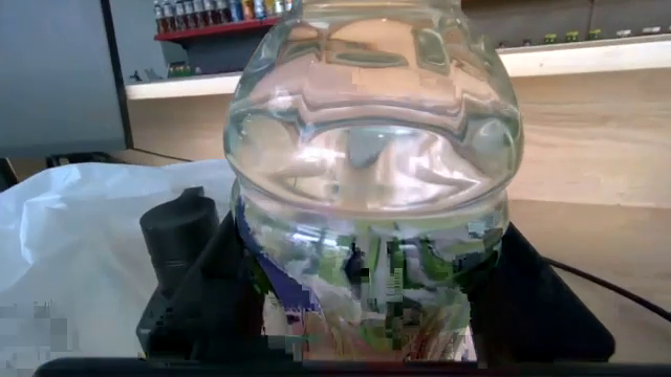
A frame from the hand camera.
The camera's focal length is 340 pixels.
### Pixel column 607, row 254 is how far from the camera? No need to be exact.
32 centimetres

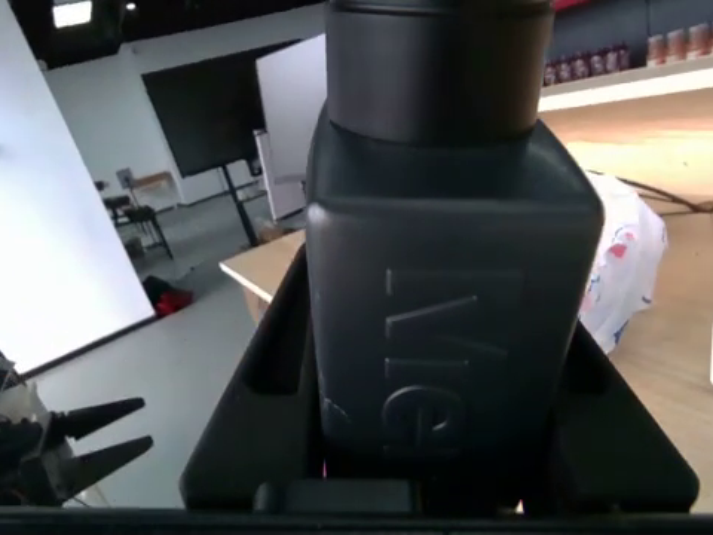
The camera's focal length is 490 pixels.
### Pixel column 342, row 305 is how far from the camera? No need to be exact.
6 centimetres

